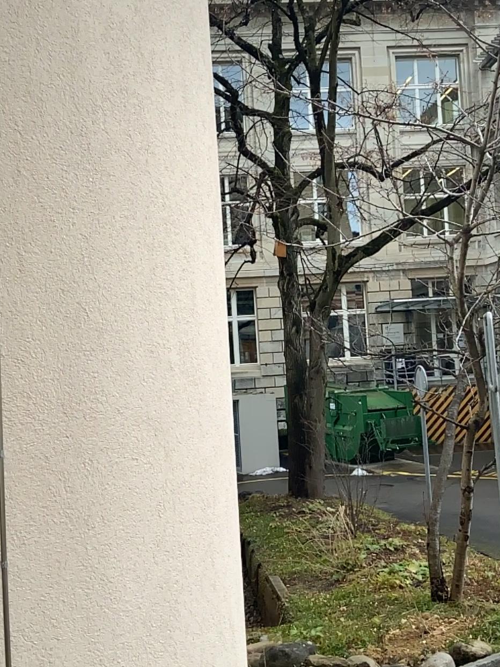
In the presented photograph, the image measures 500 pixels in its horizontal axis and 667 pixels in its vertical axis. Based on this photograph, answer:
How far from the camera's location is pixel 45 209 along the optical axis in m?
3.41

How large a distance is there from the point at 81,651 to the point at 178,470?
32.8 inches

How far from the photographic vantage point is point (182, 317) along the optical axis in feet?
12.7

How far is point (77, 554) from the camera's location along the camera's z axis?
341 cm

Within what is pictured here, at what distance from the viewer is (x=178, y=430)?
3829mm

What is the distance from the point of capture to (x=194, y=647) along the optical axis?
3831mm

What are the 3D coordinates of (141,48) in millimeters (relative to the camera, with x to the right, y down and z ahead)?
(-483, -1277, 3805)

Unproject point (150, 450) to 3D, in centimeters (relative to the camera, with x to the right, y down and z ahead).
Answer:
(-42, 49, 365)

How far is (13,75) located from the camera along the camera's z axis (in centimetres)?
337

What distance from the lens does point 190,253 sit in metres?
3.95

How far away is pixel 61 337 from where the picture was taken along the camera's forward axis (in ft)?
11.2

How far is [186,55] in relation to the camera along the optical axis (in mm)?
4025

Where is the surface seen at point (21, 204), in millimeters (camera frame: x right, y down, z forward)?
(-892, -503, 3355)
